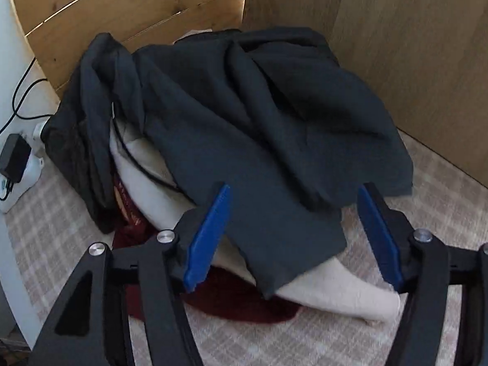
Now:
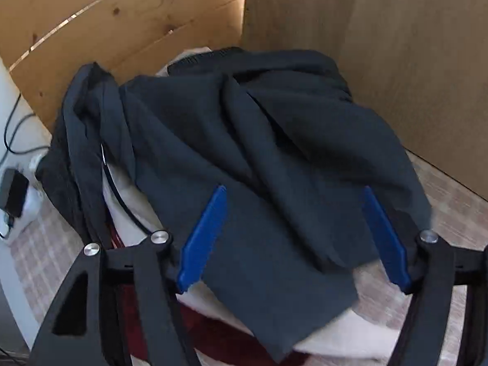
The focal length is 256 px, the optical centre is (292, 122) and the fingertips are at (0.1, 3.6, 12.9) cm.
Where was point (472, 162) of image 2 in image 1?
[453, 135]
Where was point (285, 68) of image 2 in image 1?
[283, 40]
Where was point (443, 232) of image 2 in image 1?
[428, 200]
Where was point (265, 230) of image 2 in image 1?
[262, 170]
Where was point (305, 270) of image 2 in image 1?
[296, 207]
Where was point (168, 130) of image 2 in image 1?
[178, 85]
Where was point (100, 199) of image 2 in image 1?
[106, 152]
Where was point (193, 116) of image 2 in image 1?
[201, 73]
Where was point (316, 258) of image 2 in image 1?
[308, 197]
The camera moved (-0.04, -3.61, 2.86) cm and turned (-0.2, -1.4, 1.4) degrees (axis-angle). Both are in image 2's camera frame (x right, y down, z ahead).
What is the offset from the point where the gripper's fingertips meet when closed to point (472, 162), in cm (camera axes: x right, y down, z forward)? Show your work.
Same point in image 1: (453, 135)
Lens distortion: too large to triangulate
Estimated depth ≈ 24.6 cm
Right of the camera ≈ 21.5 cm
Down from the camera ≈ 4.8 cm
Offset = (right, down, depth) - fingertips = (21.5, 4.8, 24.6) - (0.1, 3.6, 12.9) = (21.4, 1.2, 11.7) cm
Between the fingers? no
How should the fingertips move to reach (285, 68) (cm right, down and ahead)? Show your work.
Same point in image 1: (283, 40)
Lens distortion: too large to triangulate
Estimated depth ≈ 21.3 cm
Right of the camera = (x - centre x) * depth / focal length = (285 - 292) * 21.3 / 256 = -0.6 cm
Down from the camera = (y - centre y) * depth / focal length = (68 - 122) * 21.3 / 256 = -4.5 cm
Offset = (right, down, depth) - fingertips = (-0.6, -4.5, 21.3) - (0.1, 3.6, 12.9) = (-0.7, -8.1, 8.4) cm
Between the fingers? no
